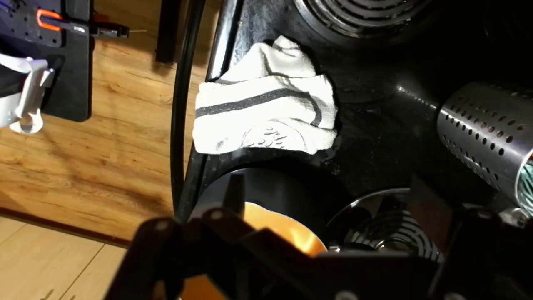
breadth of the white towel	19 cm
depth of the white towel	39 cm
